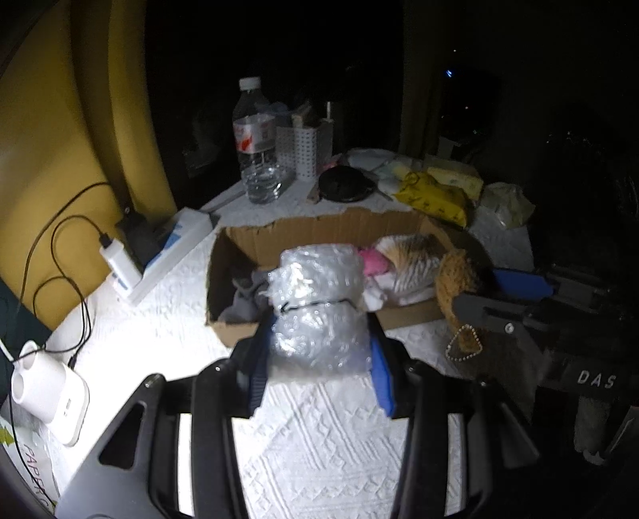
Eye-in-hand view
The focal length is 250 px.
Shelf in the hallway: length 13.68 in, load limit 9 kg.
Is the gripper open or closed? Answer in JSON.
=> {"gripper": "partly open, closed around an object"}
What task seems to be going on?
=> The gripper seems to be moving a bubble-wrapped item into or out of a box.
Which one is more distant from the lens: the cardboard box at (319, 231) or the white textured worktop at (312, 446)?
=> cardboard box
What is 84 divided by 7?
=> It's 12.
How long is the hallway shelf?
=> The hallway shelf is 13.68 in long.
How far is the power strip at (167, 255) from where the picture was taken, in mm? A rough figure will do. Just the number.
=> 301
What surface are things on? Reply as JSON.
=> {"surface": "table with a white textured cloth"}
